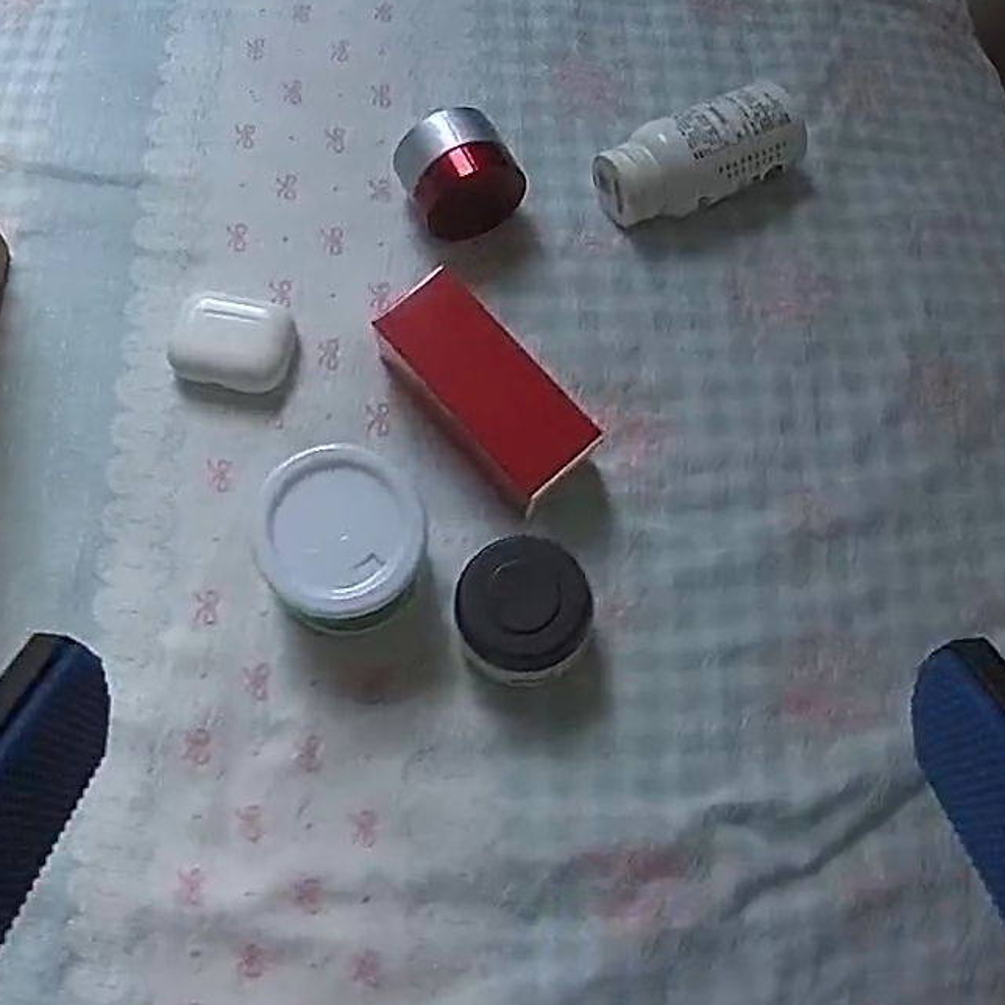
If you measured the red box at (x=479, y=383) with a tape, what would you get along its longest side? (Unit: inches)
My estimate is 4.0 in.

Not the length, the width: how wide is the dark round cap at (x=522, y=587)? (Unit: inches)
Around 2.1 in, I'd say.

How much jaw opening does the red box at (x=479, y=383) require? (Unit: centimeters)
Around 4.7 cm, I'd say.

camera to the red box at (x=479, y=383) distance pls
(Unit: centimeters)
Roughly 40.3 cm from the viewpoint.

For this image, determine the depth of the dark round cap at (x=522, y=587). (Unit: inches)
The dark round cap at (x=522, y=587) sits about 14.4 in away.

